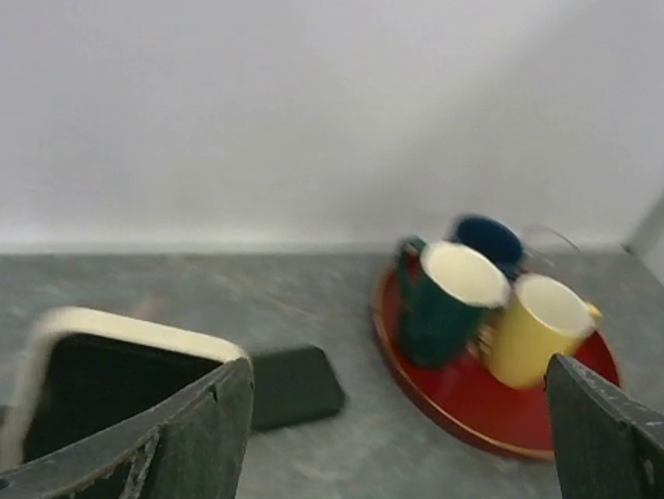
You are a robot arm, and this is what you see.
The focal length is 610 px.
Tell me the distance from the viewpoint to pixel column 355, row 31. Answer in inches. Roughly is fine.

23 in, roughly.

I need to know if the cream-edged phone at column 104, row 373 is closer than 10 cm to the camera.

nope

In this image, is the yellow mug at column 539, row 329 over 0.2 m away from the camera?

yep

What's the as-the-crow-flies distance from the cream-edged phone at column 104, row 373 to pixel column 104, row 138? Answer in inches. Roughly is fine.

15 in

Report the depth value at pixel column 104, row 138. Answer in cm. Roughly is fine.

57 cm, roughly.

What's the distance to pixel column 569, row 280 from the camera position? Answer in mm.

Approximately 827 mm.

